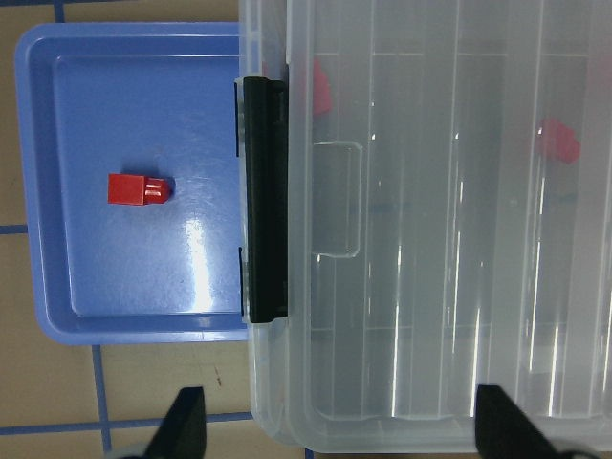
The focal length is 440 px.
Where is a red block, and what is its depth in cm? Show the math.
Position in the image: (137, 189)
Endpoints: (139, 175), (139, 205)
Size in pixels = 205 − 175 = 30 px
True size ≈ 3.0 cm
Depth = focal length × true size ÷ size in pixels = 440 × 3.0 ÷ 30 = 44.0 cm
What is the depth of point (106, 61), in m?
0.464
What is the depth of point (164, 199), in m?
0.473
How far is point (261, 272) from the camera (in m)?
0.320
